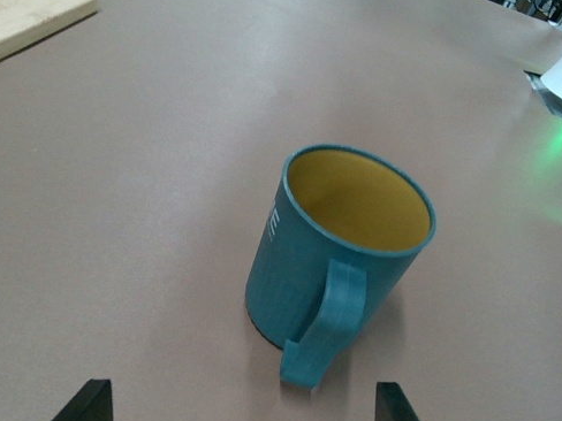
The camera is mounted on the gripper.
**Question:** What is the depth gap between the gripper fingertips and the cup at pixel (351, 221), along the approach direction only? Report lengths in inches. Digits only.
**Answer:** 4.4

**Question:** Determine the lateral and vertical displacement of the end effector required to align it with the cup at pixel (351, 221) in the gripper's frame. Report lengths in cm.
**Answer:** 5.7 to the right and 5.2 up

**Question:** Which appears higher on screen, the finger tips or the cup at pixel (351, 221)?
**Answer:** the cup at pixel (351, 221)

